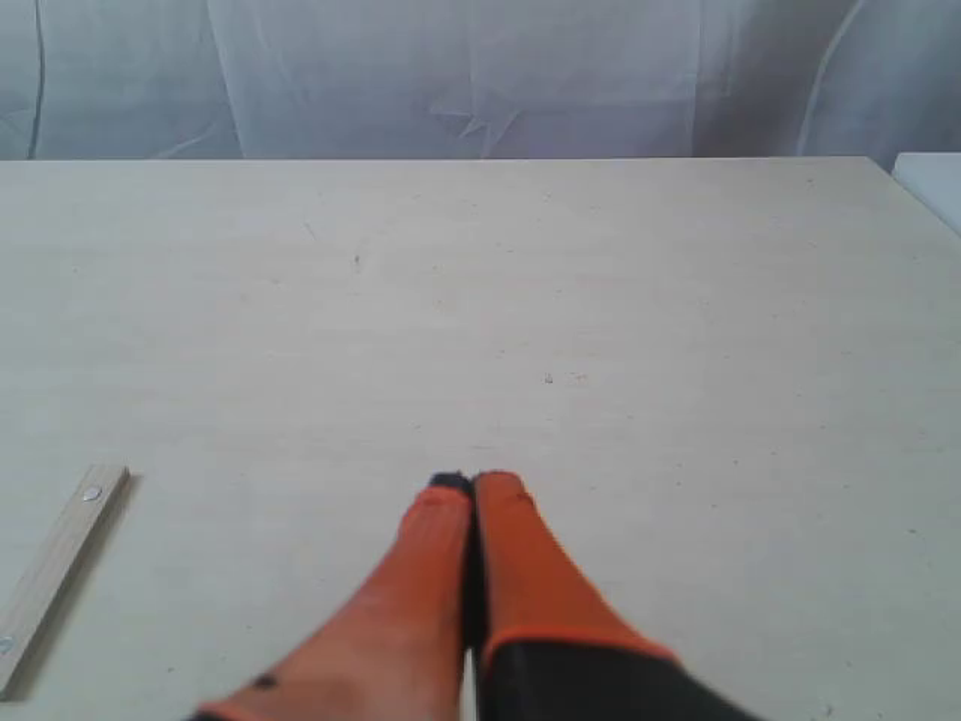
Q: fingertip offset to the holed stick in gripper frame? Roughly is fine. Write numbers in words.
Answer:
left: seventeen centimetres, down: thirteen centimetres, forward: sixteen centimetres
